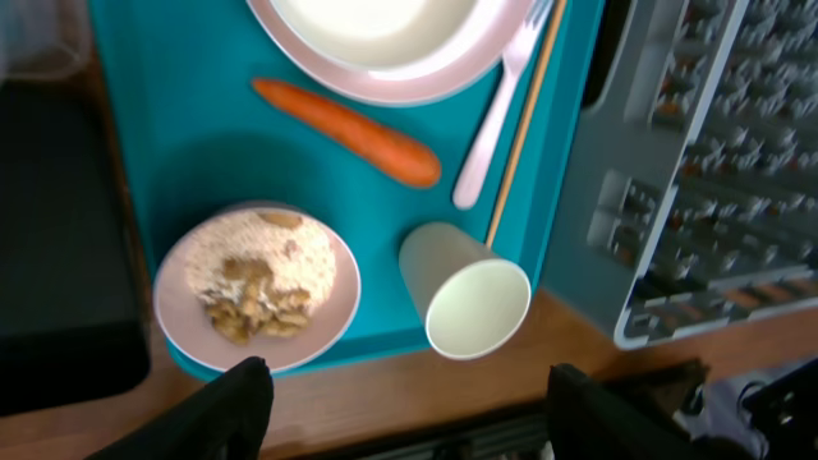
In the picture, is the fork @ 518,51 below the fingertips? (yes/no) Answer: No.
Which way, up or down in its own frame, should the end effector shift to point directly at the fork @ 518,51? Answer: It's up.
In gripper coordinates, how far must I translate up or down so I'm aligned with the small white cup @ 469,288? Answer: Shift 8.9 centimeters down.
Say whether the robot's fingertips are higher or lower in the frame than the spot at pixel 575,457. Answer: The robot's fingertips are higher in the frame.
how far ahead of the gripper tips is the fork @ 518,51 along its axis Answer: Estimated 23.8 centimeters.
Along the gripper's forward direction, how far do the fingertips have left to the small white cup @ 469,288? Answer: That'd be 16.9 centimeters.
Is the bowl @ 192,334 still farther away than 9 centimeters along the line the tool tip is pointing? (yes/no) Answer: Yes
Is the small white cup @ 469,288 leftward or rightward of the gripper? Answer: Hmm, right.
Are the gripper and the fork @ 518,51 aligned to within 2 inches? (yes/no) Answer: No
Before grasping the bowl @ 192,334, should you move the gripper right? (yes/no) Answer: No
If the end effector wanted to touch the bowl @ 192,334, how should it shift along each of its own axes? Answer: Shift 13.6 centimeters left, 9.9 centimeters down and 13.2 centimeters forward.
